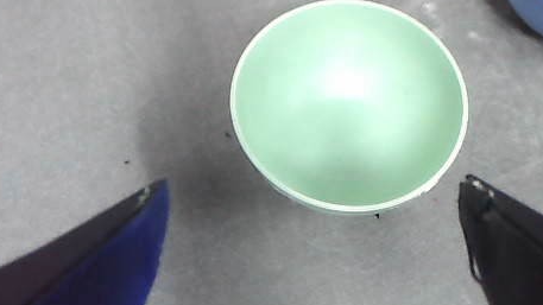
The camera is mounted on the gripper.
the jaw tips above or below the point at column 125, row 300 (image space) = above
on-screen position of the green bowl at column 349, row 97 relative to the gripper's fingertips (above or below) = above
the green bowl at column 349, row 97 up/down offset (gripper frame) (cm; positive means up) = -8
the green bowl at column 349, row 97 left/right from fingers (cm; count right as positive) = 3
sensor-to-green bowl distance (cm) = 42
